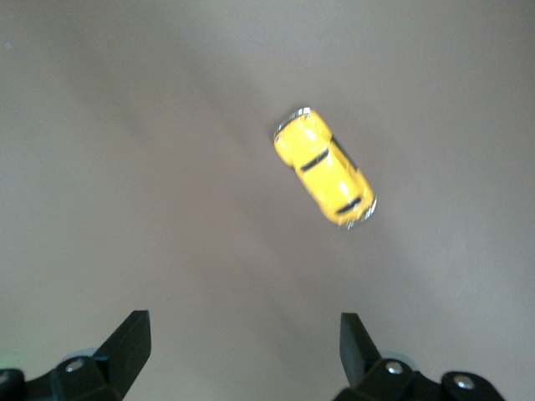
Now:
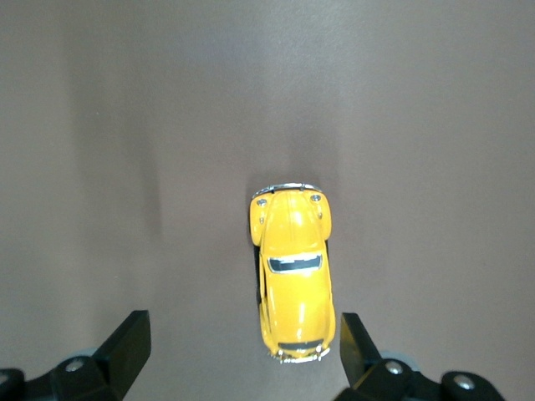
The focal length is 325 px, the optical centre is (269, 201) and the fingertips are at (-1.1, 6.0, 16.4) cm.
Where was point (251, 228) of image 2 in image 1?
[281, 158]
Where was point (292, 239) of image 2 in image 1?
[306, 148]
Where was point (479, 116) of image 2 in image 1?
out of view
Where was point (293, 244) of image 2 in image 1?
[308, 150]
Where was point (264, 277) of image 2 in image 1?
[304, 181]
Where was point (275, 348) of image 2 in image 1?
[338, 219]
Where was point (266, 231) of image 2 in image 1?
[289, 153]
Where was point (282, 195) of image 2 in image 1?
[287, 127]
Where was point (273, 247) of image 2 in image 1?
[298, 159]
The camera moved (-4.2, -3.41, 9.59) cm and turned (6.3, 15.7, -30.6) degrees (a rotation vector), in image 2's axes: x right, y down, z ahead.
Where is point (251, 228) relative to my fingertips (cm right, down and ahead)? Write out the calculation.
Match in image 1: (281, 158)
Lens distortion: small
Corrected for the turn = (281, 158) rotated by (-6.3, -15.7, 30.6) degrees = (206, 181)
Shift in y = 181 - 228 = -47 px
Pixels from centre = 181 - 201 = -20 px
Depth = (focal length × move down - pixels from centre × move ahead) / shift = (325 × (-3.41) - (-20) × 9.59) / (-47) = (-1108.25 - (-191.8)) / (-47) = -916.45 / (-47) = 19.5 cm
Right of the camera = (x - centre x) × depth / focal length = (251 - 269) × 19.5 / 325 = -1.1 cm
Down from the camera = (y - centre y) × depth / focal length = (228 - 201) × 19.5 / 325 = 1.6 cm
Offset = (right, down, depth) - fingertips = (-1.1, 1.6, 19.5) - (-1.1, 6.0, 16.4) = (0.0, -4.4, 3.1) cm
Between the fingers? no
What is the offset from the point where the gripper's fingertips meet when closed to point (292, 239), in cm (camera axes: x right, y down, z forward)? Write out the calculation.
Match in image 1: (306, 148)
Lens distortion: small
Corrected for the turn = (306, 148) rotated by (-6.3, -15.7, 30.6) degrees = (233, 185)
Shift in x = 233 - 292 = -59 px
Pixels from centre = 233 - 269 = -36 px
Depth = (focal length × move right - pixels from centre × move ahead) / shift = (325 × (-4.2) - (-36) × 9.59) / (-59) = (-1365 - (-345.24)) / (-59) = -1019.76 / (-59) = 17.3 cm
Right of the camera = (x - centre x) × depth / focal length = (292 - 269) × 17.3 / 325 = 1.2 cm
Down from the camera = (y - centre y) × depth / focal length = (239 - 201) × 17.3 / 325 = 2.0 cm
Offset = (right, down, depth) - fingertips = (1.2, 2.0, 17.3) - (-1.1, 6.0, 16.4) = (2.3, -4.0, 0.9) cm
Between the fingers? no
